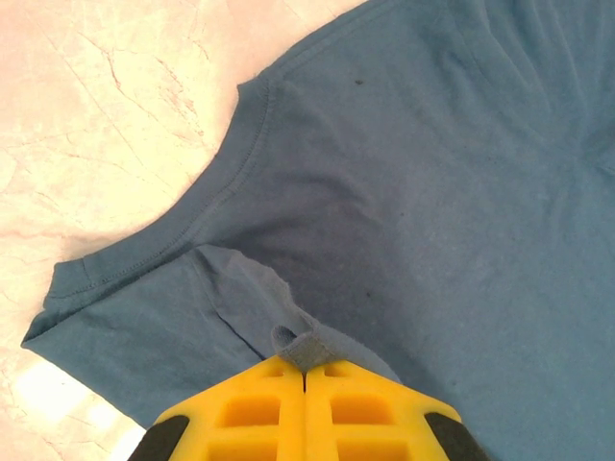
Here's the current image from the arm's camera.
depth reading for the point at <372, 247> (cm): 25.9
estimated depth of the point at <576, 277> (cm): 28.9
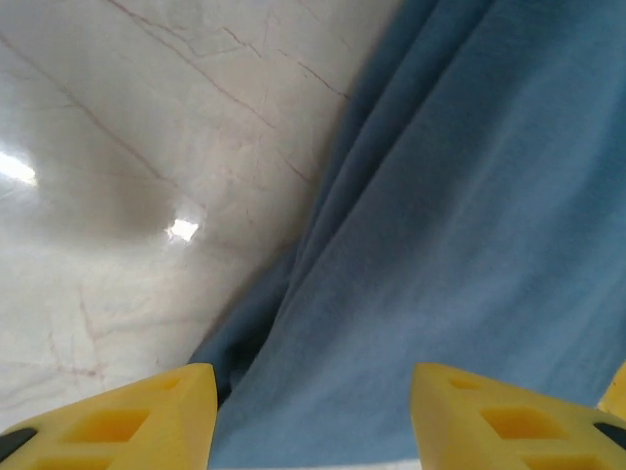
depth reading for the point at <353, 23> (cm): 8.6
estimated depth of the point at <3, 364> (cm): 10.7
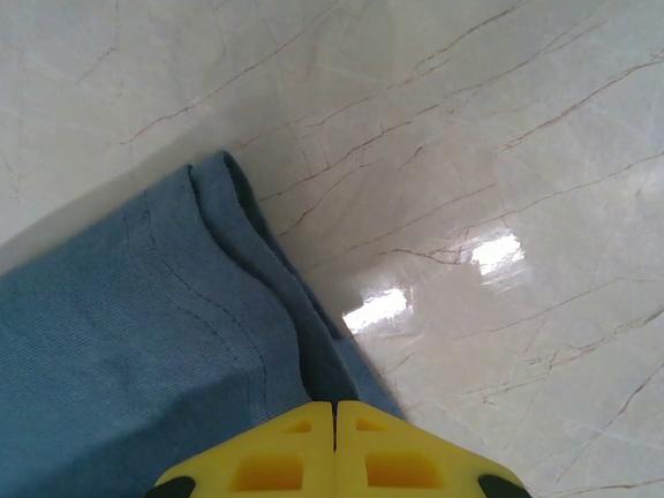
depth reading for the point at <430, 369> (cm): 13.0
estimated depth of the point at <385, 131> (cm): 10.4
